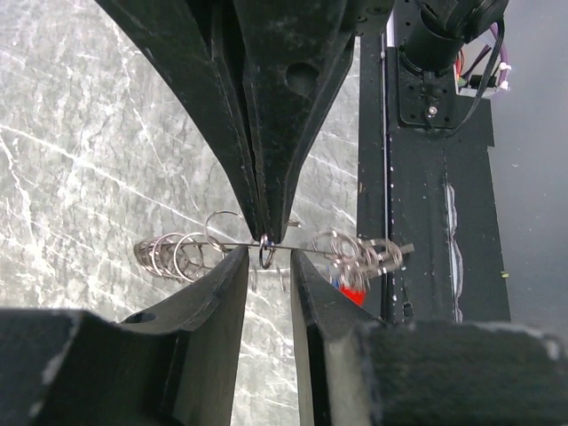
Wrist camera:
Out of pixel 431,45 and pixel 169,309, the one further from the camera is pixel 431,45.
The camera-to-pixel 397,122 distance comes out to 40.7 centimetres.
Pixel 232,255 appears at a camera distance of 13.5 centimetres.
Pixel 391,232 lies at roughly 36.8 centimetres from the camera.
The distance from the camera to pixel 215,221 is 36.5 centimetres.
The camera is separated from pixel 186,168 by 38.3 centimetres.
